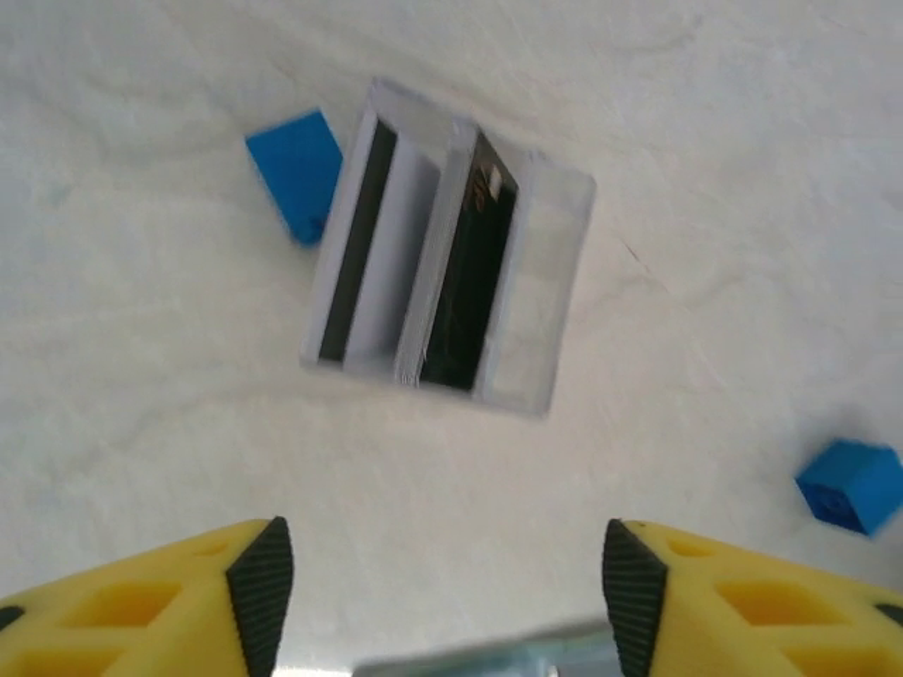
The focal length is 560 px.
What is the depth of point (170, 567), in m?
0.071
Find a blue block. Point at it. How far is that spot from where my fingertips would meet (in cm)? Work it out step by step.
Where the fingertips would meet: pixel (448, 549), depth ≈ 9.3 cm
Blue block: pixel (851, 485), depth ≈ 28.2 cm
Forward = object depth - fingertip depth = 28.2 - 9.3 = 18.9 cm
Right of the fingertips ≈ 20.9 cm
Down from the fingertips ≈ 4.0 cm
Straight-line distance = √(forward² + right² + down²) = √(18.9² + 20.9² + 4.0²) = 28.5 cm
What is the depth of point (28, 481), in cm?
21.5
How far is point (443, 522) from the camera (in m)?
0.258
